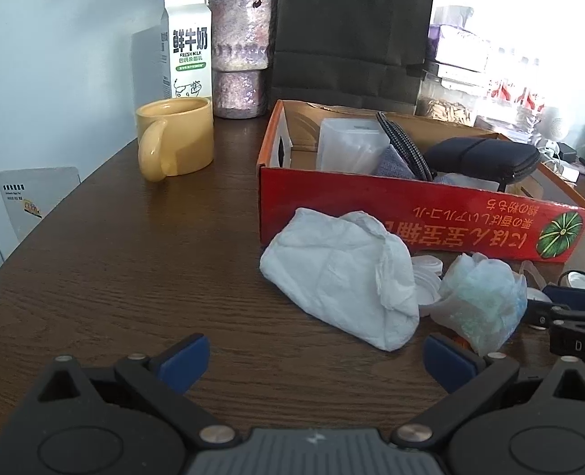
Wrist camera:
Give me the difference in range between the vase at <240, 56> and the crumpled white bag at <342, 281>, the first being farther. Answer in inches. Round it.
12
closest to cam between the surface at <389, 294> and the milk carton at <185, 47>?
surface at <389, 294>
camera to the yellow mug at <175, 137> distance pls
Answer in inches. Round it.
14
